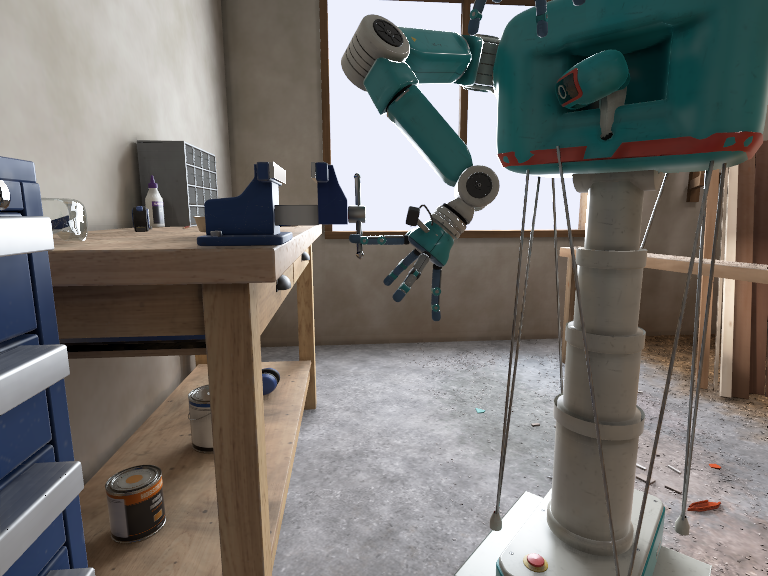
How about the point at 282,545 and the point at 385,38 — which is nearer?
the point at 385,38

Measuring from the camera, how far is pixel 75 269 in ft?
2.029

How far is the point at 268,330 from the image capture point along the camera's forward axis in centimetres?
313.2

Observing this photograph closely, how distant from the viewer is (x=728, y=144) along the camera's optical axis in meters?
0.668

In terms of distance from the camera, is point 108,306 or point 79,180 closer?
point 108,306

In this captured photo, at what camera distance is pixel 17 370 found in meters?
0.283

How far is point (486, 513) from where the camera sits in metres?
1.406

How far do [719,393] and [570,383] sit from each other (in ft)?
6.485

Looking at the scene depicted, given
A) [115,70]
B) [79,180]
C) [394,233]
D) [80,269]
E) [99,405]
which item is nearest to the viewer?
[80,269]

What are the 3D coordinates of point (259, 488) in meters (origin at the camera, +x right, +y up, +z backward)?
(-0.204, -0.328, -0.735)

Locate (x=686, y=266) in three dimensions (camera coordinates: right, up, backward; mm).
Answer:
(1335, 95, -1983)

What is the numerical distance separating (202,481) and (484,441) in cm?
112.5

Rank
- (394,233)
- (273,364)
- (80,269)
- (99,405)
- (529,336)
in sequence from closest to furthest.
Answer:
(80,269) < (99,405) < (273,364) < (394,233) < (529,336)

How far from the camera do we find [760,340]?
2336 millimetres

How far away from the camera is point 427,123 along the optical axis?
72.0 cm

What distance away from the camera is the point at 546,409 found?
2.143 metres

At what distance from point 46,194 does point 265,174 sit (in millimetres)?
775

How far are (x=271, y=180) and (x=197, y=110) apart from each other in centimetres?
190.1

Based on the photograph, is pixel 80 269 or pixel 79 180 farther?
pixel 79 180

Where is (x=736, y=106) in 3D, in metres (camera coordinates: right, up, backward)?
(0.511, 0.263, -0.651)

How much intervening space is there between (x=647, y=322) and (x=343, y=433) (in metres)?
2.636

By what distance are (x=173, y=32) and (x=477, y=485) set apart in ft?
7.295

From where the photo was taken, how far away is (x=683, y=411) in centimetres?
211.7
